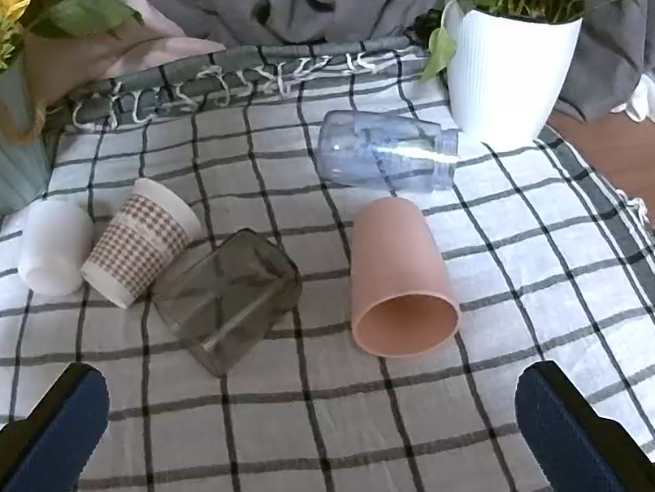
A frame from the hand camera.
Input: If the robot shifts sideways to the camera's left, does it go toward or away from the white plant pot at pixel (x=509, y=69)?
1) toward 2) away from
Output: 2)
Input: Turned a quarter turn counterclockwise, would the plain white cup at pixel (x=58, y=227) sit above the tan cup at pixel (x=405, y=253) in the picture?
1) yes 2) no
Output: 2)
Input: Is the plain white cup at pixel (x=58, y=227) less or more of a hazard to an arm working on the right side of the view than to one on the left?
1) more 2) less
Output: 2)
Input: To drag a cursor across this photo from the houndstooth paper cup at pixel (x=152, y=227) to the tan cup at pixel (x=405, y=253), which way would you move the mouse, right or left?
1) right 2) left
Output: 1)
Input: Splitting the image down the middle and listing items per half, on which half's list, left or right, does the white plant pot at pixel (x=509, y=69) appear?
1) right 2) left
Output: 1)
